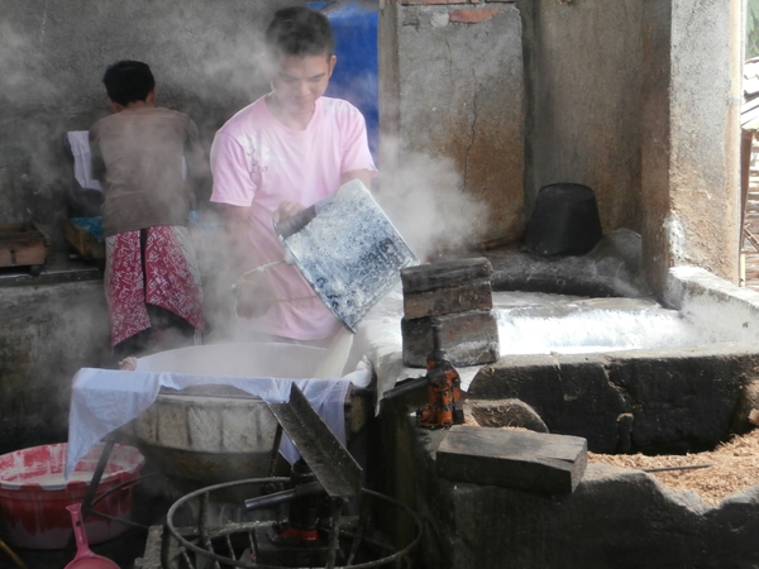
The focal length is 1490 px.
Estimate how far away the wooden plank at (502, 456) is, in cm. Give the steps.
Opposite edges: (437, 452), (586, 467)
True size ≈ 31.4 cm
Size in the image = √((586 - 437)² + (467 - 452)²) = 150 px
Depth = focal length × true size / size in the image = 1490 × 31.4 / 150 = 311.9 cm
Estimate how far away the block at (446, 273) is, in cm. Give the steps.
Opposite edges: (402, 281), (492, 266)
True size ≈ 21.4 cm
Size in the image = √((492 - 402)² + (281 - 266)²) = 91 px
Depth = focal length × true size / size in the image = 1490 × 21.4 / 91 = 350.4 cm
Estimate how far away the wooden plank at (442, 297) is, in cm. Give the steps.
Opposite edges: (403, 304), (491, 292)
True size ≈ 20.8 cm
Size in the image = √((491 - 403)² + (304 - 292)²) = 89 px
Depth = focal length × true size / size in the image = 1490 × 20.8 / 89 = 348.2 cm
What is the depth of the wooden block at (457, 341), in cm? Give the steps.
Opposite edges: (402, 346), (498, 335)
True size ≈ 22.8 cm
Size in the image = √((498 - 402)² + (346 - 335)²) = 97 px
Depth = focal length × true size / size in the image = 1490 × 22.8 / 97 = 350.2 cm
